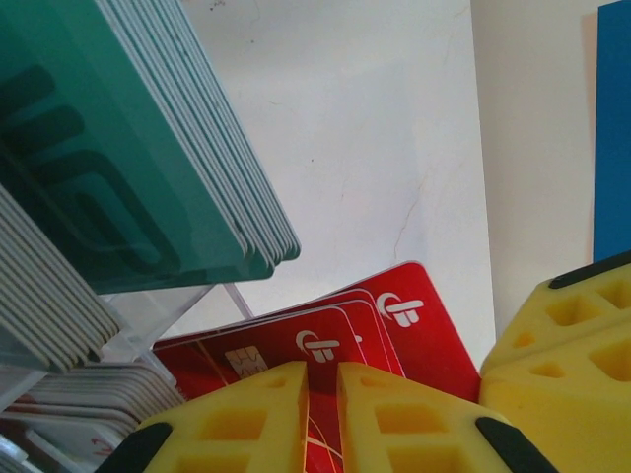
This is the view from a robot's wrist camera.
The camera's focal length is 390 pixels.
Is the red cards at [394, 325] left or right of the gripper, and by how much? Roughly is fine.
The side offset from the fingertips to the red cards at [394, 325] works out to 16 millimeters right.
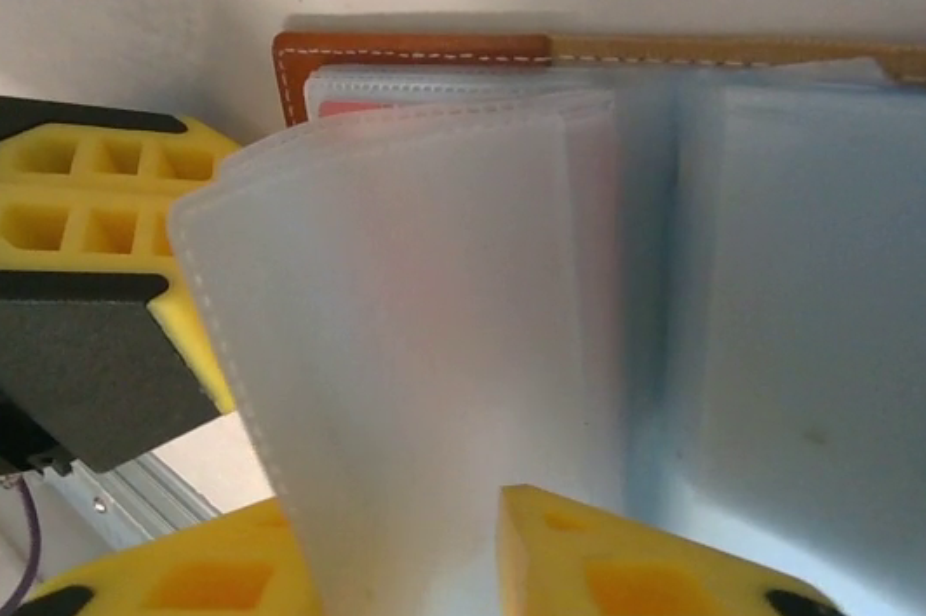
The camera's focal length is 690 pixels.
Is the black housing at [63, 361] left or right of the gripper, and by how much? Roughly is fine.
The side offset from the fingertips to the black housing at [63, 361] works out to 64 millimeters left.
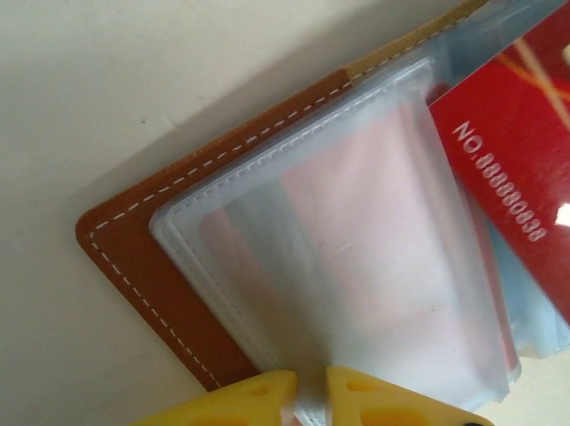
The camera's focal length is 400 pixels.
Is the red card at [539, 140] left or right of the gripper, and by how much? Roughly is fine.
The side offset from the fingertips to the red card at [539, 140] works out to 45 millimeters right.
